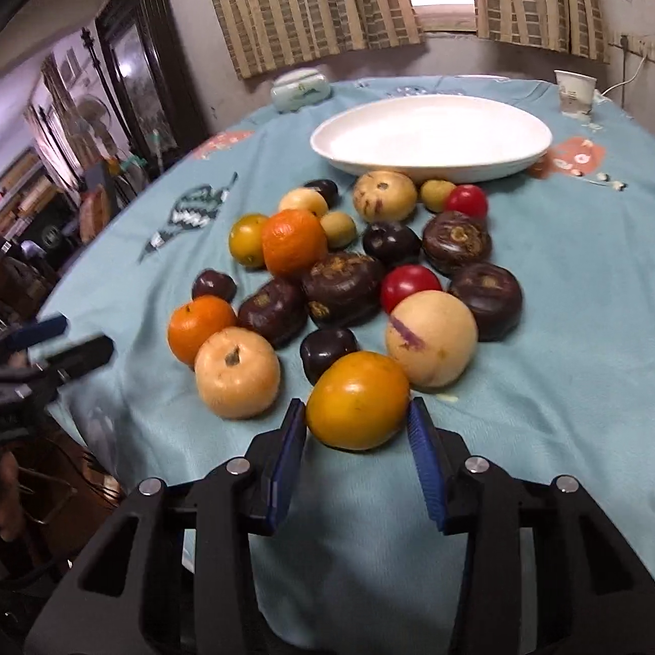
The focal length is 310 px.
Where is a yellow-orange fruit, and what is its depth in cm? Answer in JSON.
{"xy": [357, 399], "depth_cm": 10.6}
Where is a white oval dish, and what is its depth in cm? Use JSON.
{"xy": [428, 129], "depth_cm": 31.5}
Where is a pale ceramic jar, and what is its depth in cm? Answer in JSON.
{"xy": [300, 88], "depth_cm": 50.9}
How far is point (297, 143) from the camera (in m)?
0.377
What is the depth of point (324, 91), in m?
0.542
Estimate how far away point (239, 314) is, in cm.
17.1
